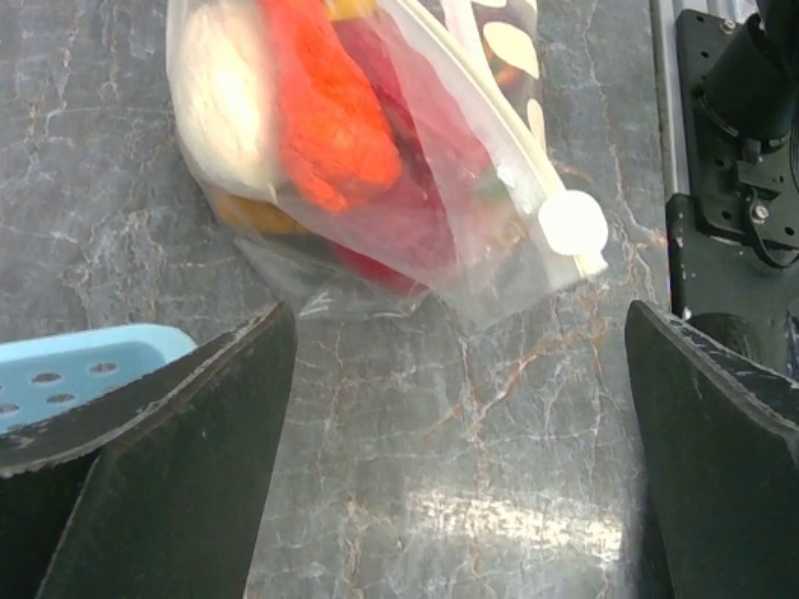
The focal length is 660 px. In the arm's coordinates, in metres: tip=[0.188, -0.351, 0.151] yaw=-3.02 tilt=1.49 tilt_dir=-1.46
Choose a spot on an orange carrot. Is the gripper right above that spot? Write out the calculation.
Orange carrot: pixel (323, 99)
Going straight down, the gripper lands at: (399, 481)
Offset right in the image ~ -0.040 m
Offset up in the image ~ 0.082 m
Image right, in the arm's axes = (cos(yaw), sin(yaw)) = (cos(-3.02), sin(-3.02)) = (-0.993, -0.121)
Image up, in the arm's axes = (-sin(yaw), cos(yaw)) = (0.121, -0.993)
Move = offset right * image right + offset up * image up = -0.040 * (-0.993, -0.121) + 0.082 * (0.121, -0.993) = (0.050, -0.077) m
Goal = tip + move = (0.188, -0.351) + (0.050, -0.077) = (0.238, -0.428) m
Length of the move = sqrt(0.050**2 + (-0.077)**2) = 0.092 m
Lined up (within 0.02 m)? 0.092 >= 0.02, so no
